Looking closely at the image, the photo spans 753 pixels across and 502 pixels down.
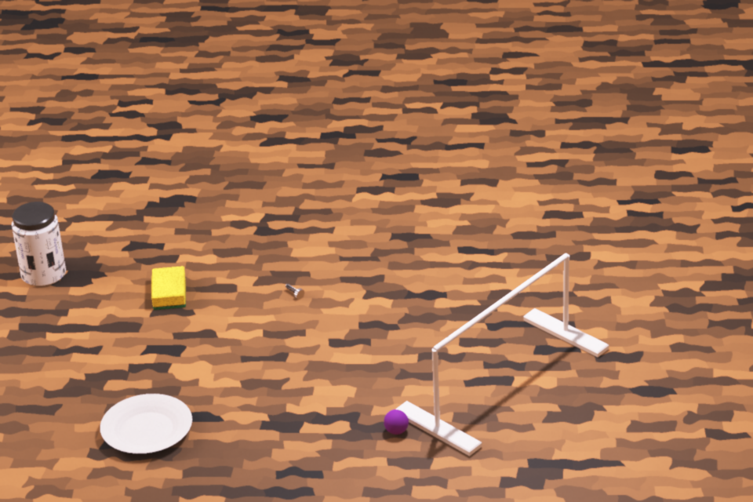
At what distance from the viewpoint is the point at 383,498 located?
3026mm

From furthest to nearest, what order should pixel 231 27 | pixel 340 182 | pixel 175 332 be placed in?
pixel 231 27, pixel 340 182, pixel 175 332

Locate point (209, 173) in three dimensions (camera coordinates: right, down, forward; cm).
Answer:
(-32.3, -14.9, 380.7)

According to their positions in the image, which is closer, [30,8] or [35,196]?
[35,196]

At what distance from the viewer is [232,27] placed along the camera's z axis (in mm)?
4289

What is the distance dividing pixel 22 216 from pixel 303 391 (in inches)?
24.42

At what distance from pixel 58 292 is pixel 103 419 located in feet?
1.31

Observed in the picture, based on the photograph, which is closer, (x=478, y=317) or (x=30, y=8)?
(x=478, y=317)

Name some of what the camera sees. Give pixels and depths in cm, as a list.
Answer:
- plate (146, 423): 319.3 cm
- sponge (169, 288): 345.4 cm

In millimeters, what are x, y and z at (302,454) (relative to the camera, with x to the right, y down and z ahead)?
(-117, 322, 3118)

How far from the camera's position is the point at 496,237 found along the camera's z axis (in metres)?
3.59

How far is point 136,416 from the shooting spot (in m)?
3.21

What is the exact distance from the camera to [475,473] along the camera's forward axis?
3063 millimetres

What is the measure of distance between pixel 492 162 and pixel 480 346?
1.885 feet

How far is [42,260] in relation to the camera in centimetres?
348.8

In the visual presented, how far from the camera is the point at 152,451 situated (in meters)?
3.12

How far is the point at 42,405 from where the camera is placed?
10.656ft

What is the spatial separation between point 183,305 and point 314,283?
9.25 inches
